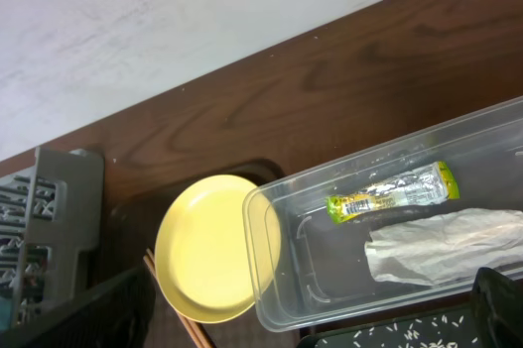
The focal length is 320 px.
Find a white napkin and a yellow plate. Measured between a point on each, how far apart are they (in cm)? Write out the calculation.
White napkin: pixel (432, 251), depth ≈ 31.9 cm
Yellow plate: pixel (202, 267), depth ≈ 42.9 cm
Gap across the image ≈ 26.8 cm
Depth gap = 42.9 - 31.9 = 11.0 cm
Distance = sqrt(gap across the image^2 + depth gap^2) = sqrt(26.8^2 + 11.0^2) = 29.0 cm
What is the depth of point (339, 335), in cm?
34.9
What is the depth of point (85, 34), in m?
0.420
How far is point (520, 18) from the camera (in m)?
0.385
